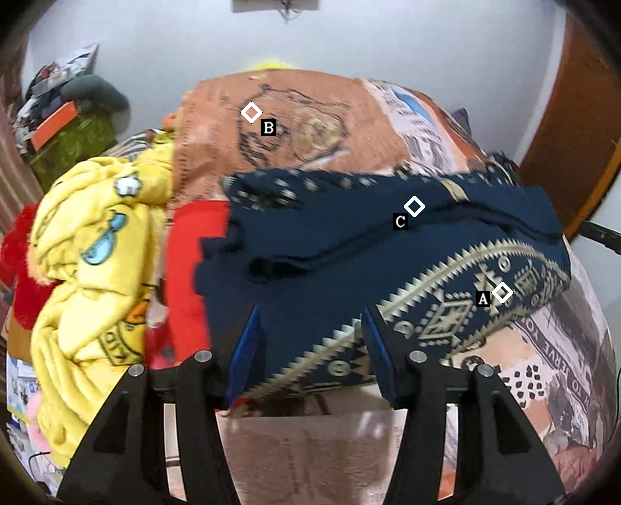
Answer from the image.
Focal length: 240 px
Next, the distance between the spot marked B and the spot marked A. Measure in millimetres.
about 419 millimeters

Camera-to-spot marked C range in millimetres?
about 167 millimeters

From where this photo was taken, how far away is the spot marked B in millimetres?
about 346 millimeters

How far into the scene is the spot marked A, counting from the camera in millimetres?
about 137 millimeters

